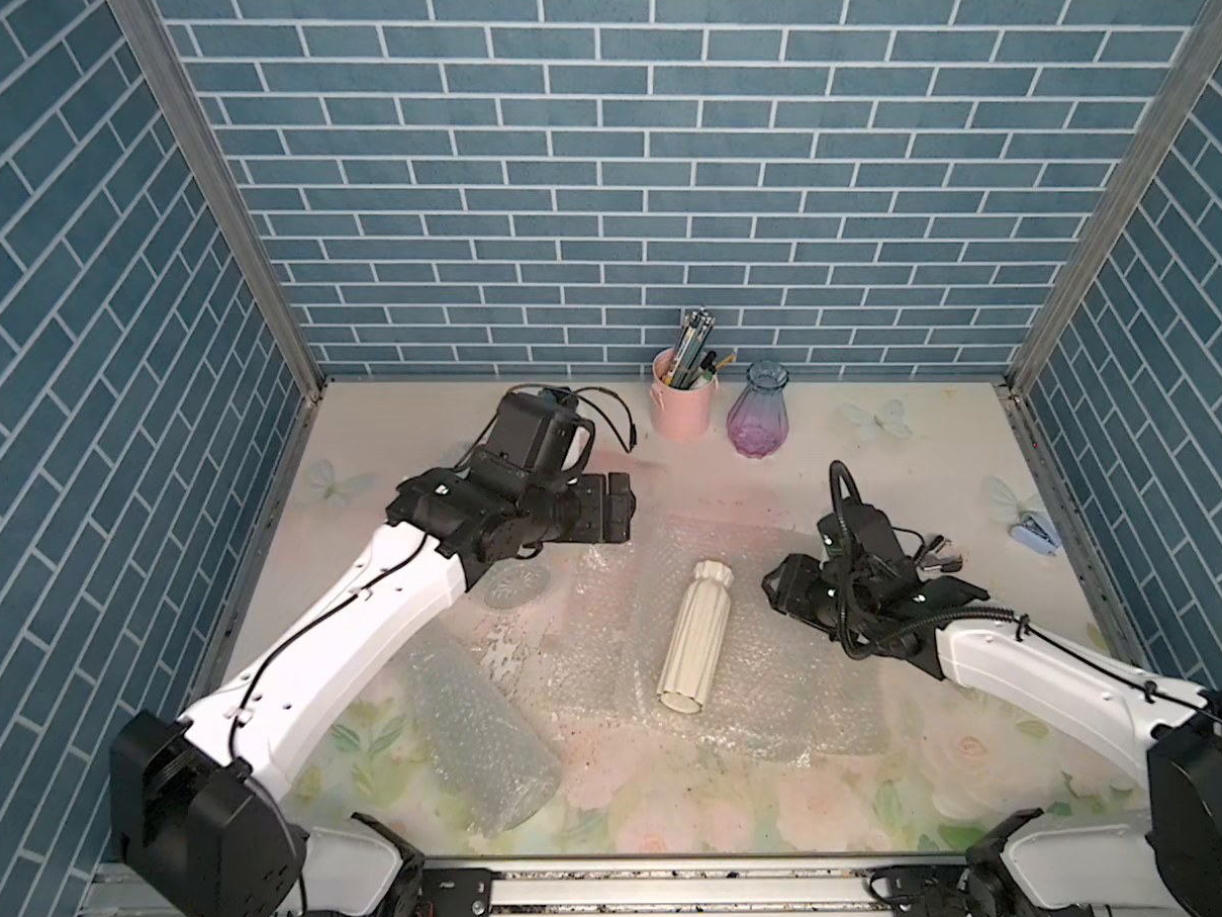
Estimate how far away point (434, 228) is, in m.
1.05
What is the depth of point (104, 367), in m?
0.79
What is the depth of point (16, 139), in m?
0.68
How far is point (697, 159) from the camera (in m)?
0.97
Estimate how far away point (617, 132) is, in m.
0.94
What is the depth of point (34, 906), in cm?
69.2
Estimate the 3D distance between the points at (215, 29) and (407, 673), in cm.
76.6
